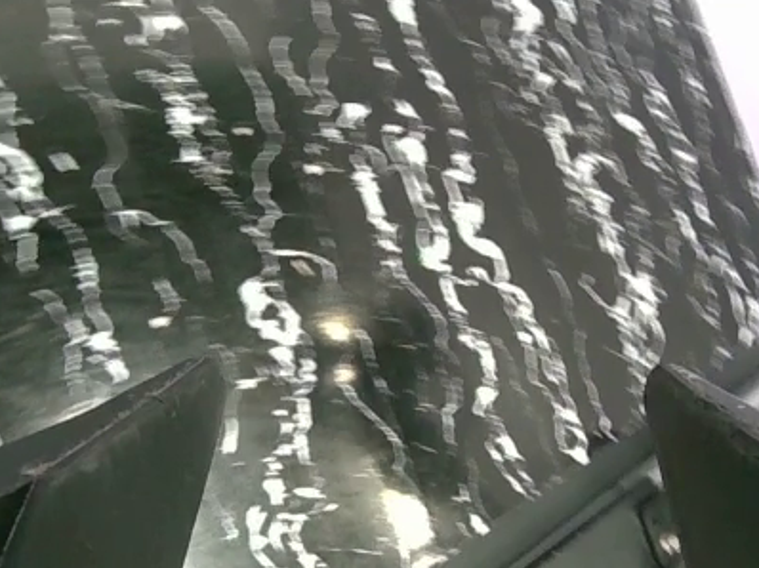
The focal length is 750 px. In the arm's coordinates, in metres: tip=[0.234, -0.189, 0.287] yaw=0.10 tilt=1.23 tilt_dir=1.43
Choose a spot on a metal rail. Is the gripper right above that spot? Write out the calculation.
Metal rail: at (594, 555)
Where the gripper would land: (115, 451)
Gap right in the picture ~ 0.332 m
Gap up in the picture ~ -0.055 m
Picture right, in the arm's axes = (cos(yaw), sin(yaw)) = (cos(0.10), sin(0.10)) = (0.995, 0.100)
Picture up, in the arm's axes = (-sin(yaw), cos(yaw)) = (-0.100, 0.995)
Move = gap right * picture right + gap up * picture up = 0.332 * (0.995, 0.100) + (-0.055) * (-0.100, 0.995) = (0.336, -0.022) m
Target = tip + move = (0.234, -0.189) + (0.336, -0.022) = (0.570, -0.211) m
Length of the move = sqrt(0.336**2 + (-0.022)**2) = 0.337 m
Lined up (within 0.02 m)? 0.337 >= 0.02, so no
